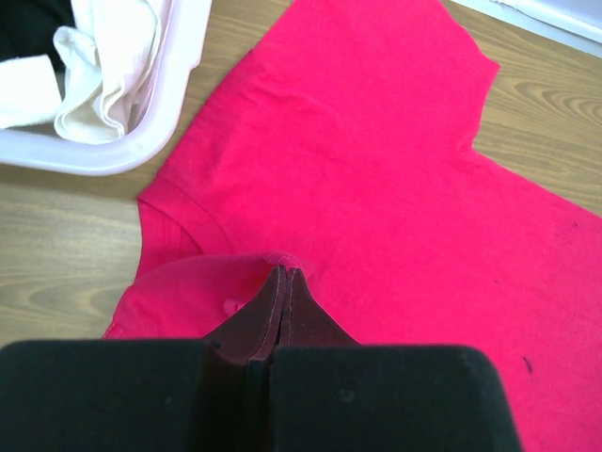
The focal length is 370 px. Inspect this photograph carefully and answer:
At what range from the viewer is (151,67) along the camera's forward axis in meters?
0.21

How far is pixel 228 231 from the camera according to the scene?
27.7 centimetres

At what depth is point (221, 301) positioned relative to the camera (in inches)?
11.22

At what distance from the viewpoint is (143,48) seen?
19.8 centimetres

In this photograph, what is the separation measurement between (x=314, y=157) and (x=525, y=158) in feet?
0.74

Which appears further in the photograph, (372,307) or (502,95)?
(502,95)

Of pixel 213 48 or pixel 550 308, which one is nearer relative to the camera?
pixel 213 48

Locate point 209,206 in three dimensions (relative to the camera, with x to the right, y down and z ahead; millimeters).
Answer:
(-70, -18, 273)

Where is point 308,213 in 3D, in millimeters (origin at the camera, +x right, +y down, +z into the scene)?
(4, -14, 297)

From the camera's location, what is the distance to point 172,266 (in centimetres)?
26.8

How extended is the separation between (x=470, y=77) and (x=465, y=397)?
15.23 inches

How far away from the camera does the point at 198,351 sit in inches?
1.42

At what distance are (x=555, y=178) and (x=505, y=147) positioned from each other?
7.0 centimetres

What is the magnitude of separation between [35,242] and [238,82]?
0.18m

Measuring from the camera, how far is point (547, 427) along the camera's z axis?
0.36 m

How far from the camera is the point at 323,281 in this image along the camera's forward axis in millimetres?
297

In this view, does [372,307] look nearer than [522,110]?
Yes

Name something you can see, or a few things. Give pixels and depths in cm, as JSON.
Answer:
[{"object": "red cloth", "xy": [376, 169], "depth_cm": 31.6}]
